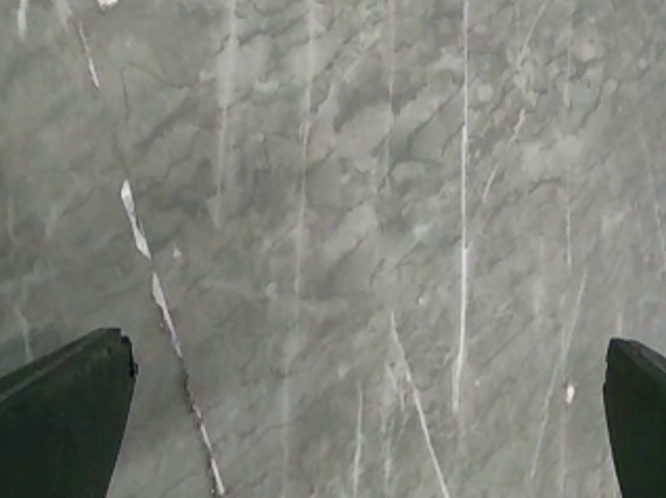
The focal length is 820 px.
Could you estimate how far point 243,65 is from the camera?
0.717ft

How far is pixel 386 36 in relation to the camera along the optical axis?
0.848 ft

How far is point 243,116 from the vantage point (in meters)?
0.218

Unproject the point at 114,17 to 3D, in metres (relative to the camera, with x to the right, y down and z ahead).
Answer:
(-0.050, -0.053, 0.192)

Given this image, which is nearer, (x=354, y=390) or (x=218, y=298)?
(x=218, y=298)

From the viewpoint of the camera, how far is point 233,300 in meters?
0.215

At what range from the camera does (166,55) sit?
20.2 cm

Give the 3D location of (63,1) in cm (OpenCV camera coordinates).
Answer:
(-5.8, -5.4, 18.3)

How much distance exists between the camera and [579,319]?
1.136 ft

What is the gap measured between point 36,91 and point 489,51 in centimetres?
17.4

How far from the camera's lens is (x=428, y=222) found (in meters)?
0.273

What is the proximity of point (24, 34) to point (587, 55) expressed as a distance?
25.4 cm

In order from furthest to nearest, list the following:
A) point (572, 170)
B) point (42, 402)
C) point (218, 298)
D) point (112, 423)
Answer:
point (572, 170) → point (218, 298) → point (112, 423) → point (42, 402)

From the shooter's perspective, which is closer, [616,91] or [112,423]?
[112,423]

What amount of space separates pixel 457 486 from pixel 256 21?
0.170 m

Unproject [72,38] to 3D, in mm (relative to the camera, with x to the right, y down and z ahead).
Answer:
(-57, -46, 184)

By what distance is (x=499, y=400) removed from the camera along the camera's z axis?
0.995 ft

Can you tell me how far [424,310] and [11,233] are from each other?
0.139m

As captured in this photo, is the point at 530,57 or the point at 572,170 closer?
the point at 530,57

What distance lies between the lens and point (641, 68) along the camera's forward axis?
396 mm

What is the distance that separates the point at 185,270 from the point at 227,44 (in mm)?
60

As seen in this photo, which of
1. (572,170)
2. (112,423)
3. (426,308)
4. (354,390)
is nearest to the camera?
(112,423)

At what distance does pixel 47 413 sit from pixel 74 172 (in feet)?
0.261
